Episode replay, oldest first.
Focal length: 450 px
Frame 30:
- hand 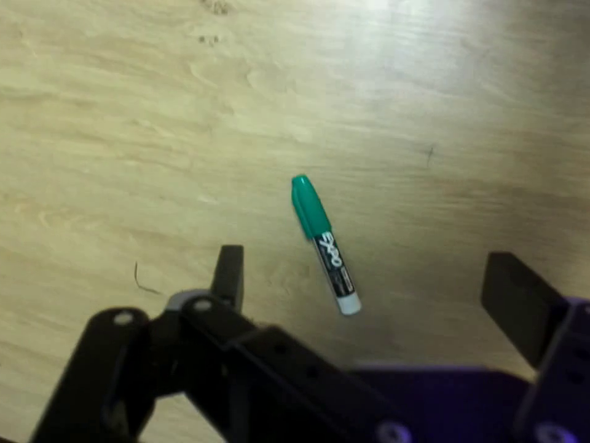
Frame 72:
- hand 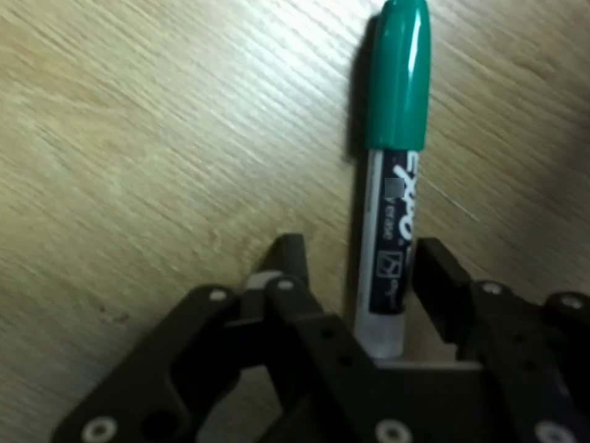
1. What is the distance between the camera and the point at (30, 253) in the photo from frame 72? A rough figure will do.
About 0.16 m
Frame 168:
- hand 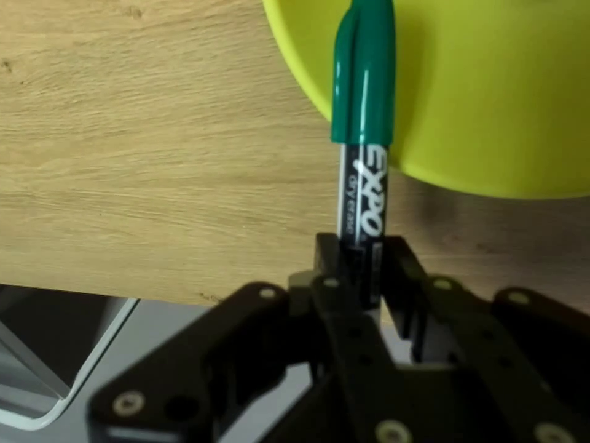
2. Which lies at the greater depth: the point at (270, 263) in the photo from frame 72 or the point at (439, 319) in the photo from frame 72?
The point at (270, 263) in the photo from frame 72
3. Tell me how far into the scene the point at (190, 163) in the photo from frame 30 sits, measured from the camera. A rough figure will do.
About 0.39 m
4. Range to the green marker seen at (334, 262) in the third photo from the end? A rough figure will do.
About 0.37 m
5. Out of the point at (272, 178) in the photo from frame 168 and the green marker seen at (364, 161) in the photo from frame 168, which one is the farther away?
The point at (272, 178) in the photo from frame 168
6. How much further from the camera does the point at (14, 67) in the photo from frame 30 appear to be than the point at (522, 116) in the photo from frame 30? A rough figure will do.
About 0.06 m
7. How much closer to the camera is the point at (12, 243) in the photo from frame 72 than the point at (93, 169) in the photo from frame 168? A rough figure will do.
0.19 m
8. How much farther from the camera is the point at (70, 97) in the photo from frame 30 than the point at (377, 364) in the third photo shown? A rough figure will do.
0.30 m
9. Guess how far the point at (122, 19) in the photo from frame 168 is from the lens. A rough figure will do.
About 0.25 m
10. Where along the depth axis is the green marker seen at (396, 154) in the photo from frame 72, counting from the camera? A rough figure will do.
About 0.16 m
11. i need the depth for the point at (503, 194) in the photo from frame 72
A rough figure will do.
About 0.19 m
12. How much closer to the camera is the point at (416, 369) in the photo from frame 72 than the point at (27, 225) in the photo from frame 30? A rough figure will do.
0.34 m
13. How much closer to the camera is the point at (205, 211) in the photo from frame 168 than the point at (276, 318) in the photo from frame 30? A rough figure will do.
0.08 m
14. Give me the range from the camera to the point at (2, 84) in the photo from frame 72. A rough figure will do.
About 0.15 m
